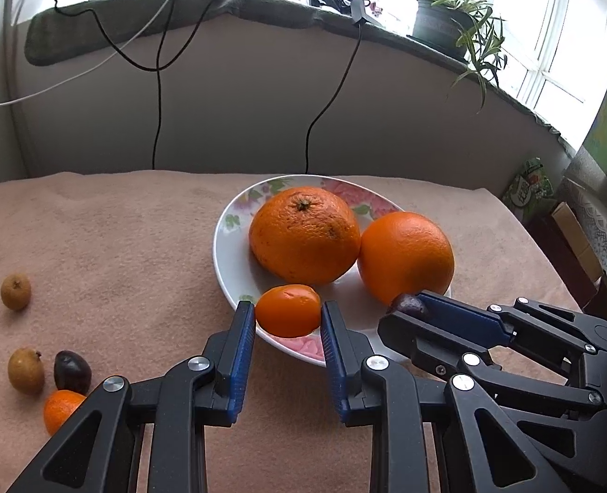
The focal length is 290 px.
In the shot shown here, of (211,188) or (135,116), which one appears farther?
(135,116)

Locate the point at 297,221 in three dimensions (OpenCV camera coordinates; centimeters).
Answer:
(-0.3, -1.5, 16.8)

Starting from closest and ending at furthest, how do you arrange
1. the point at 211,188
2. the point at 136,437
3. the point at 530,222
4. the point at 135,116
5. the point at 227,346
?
1. the point at 136,437
2. the point at 227,346
3. the point at 211,188
4. the point at 135,116
5. the point at 530,222

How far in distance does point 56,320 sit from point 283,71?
0.39m

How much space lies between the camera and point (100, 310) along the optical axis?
0.492 feet

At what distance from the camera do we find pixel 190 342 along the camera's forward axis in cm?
15.7

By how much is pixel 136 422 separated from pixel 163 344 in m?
0.10

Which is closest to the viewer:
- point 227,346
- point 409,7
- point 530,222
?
point 227,346

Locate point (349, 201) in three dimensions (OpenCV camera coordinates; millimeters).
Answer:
(43, -41, 259)

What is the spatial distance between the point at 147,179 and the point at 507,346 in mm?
312

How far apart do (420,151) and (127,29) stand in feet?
1.79

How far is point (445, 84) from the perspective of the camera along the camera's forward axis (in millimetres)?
418

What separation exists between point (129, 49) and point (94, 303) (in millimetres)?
319

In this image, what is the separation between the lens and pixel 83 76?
0.814 feet

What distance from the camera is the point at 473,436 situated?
0.162ft

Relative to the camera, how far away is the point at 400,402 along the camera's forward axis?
64mm

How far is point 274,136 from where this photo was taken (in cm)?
40.8

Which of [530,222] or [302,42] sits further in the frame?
[530,222]

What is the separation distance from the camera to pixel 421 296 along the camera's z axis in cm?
14.0

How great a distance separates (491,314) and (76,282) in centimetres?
25.7

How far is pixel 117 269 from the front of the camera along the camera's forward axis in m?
0.17

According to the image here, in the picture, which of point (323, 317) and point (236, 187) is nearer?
point (323, 317)

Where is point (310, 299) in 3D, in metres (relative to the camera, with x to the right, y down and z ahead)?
(0.003, 0.022, 0.117)
